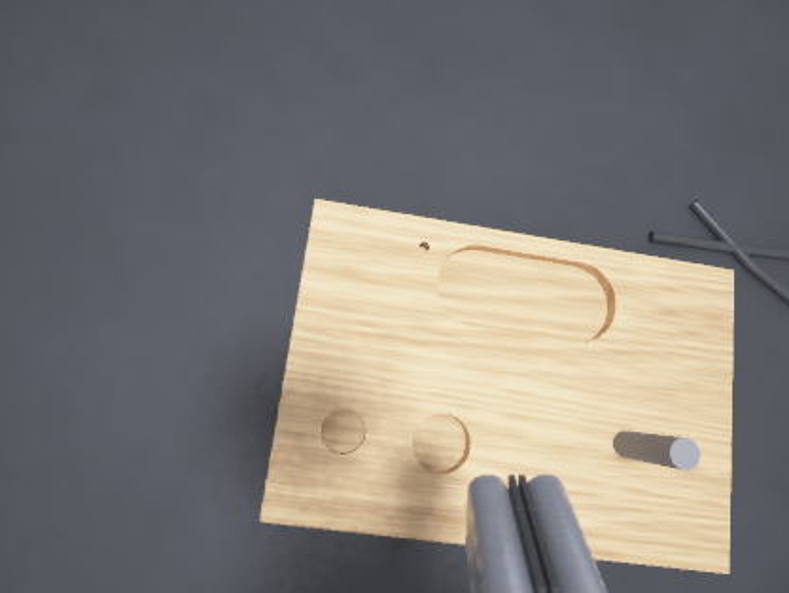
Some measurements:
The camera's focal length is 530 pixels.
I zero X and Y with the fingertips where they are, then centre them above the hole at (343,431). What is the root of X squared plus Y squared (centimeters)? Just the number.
3.8
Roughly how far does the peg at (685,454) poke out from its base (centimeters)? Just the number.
3.9
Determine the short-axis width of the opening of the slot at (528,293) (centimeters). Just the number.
3.6
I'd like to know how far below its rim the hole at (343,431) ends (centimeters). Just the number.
0.5
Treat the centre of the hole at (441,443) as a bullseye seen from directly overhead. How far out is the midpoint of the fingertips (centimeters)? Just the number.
0.8
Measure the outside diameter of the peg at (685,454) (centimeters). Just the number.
1.1
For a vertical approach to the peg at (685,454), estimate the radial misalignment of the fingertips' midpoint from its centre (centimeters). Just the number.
8.2
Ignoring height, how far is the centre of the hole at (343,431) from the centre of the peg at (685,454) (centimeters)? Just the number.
11.8
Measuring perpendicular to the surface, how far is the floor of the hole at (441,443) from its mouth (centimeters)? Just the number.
0.8
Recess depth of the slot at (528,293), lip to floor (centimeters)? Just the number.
0.8
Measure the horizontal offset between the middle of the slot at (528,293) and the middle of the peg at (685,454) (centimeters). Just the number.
7.5
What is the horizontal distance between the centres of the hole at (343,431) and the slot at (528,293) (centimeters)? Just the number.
9.7
